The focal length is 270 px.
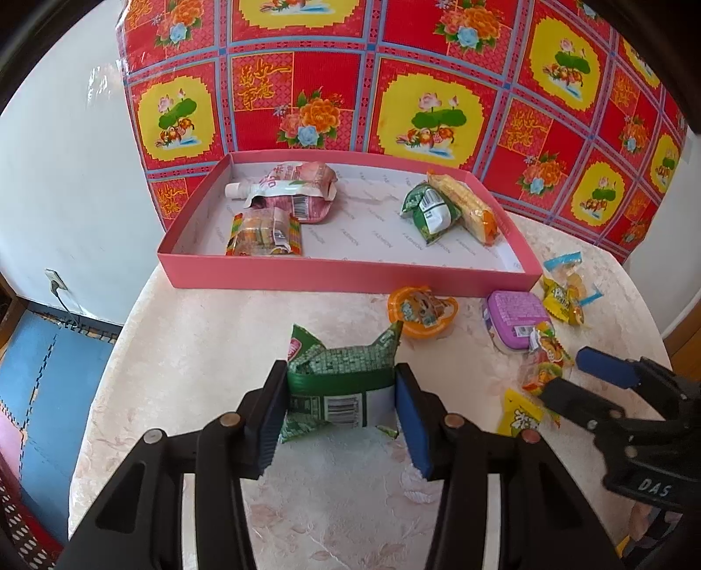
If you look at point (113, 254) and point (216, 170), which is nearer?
point (216, 170)

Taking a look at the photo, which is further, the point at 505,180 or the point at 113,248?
the point at 113,248

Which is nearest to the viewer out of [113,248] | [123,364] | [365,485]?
[365,485]

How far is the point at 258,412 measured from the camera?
0.081 meters

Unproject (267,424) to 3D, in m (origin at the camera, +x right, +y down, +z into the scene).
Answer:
(-0.024, 0.041, 0.079)

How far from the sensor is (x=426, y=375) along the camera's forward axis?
0.143 m

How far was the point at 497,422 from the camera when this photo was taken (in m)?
0.125

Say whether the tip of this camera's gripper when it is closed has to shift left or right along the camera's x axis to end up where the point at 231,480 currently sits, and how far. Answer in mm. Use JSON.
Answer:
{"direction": "left", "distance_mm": 27}

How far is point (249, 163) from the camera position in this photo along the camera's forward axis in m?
0.255

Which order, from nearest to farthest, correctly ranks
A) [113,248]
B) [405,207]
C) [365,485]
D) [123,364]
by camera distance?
1. [365,485]
2. [123,364]
3. [405,207]
4. [113,248]

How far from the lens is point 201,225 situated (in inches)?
7.97

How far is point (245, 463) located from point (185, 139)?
33.5 cm

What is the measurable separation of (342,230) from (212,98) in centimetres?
21.2

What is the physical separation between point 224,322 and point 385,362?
0.332 feet

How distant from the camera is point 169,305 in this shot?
0.513ft

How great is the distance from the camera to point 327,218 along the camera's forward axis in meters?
0.223

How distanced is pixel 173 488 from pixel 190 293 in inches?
5.41

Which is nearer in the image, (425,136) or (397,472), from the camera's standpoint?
(397,472)

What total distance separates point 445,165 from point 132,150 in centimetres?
40.9

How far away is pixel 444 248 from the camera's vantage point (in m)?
0.214

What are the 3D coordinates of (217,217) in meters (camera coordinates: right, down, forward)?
(-0.109, -0.073, 0.216)

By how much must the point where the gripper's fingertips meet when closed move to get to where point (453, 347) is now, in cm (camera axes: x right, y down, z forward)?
(7.2, -0.5, 2.6)

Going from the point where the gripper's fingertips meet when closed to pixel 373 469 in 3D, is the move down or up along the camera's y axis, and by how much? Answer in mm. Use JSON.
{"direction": "down", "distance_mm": 47}

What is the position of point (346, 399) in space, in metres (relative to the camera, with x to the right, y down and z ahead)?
(0.003, 0.040, 0.101)

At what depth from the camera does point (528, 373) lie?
132 mm

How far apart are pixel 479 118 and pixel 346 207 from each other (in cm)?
18.4

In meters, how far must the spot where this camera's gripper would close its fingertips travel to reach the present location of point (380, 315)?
0.051
